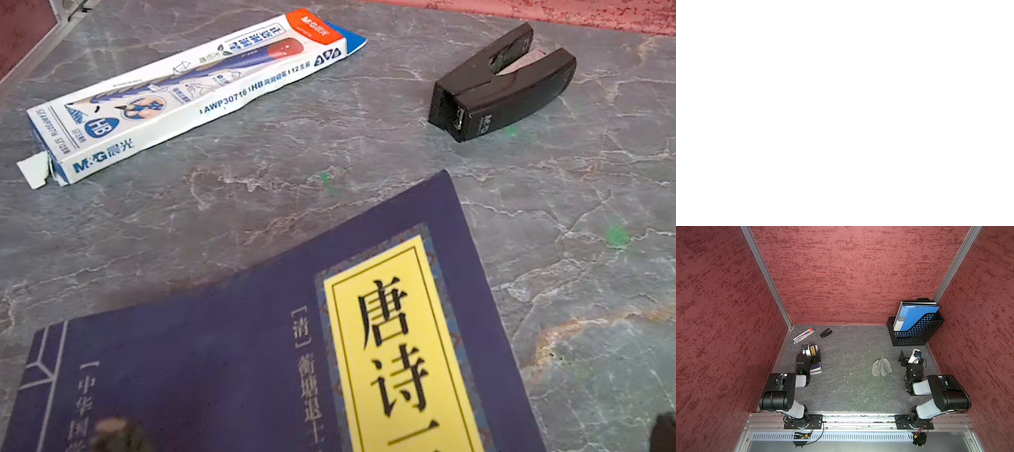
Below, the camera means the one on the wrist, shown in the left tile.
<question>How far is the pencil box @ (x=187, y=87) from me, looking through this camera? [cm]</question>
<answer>About 29.4 centimetres.</answer>
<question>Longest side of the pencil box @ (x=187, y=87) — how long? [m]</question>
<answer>About 0.186 metres.</answer>
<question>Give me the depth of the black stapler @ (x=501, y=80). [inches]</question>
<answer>About 12.2 inches.</answer>
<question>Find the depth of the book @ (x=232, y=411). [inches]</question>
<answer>About 5.0 inches.</answer>
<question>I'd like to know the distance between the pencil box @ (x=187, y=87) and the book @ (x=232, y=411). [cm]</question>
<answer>About 20.9 centimetres.</answer>
